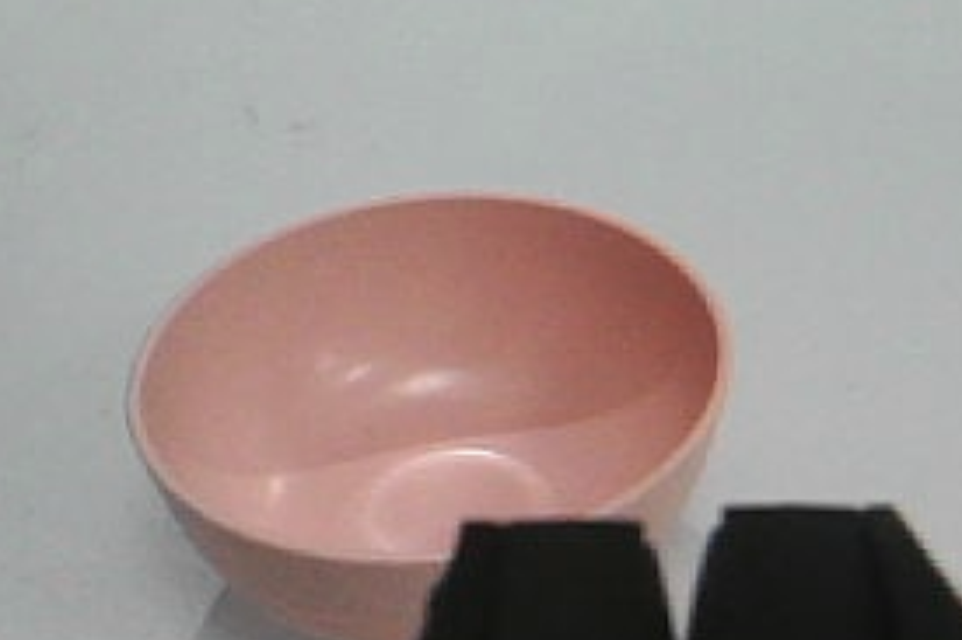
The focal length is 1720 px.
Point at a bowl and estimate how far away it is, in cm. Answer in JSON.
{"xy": [432, 386], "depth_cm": 44.3}
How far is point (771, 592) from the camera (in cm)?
10.6
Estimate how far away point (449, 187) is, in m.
0.559
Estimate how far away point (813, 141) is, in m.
0.581
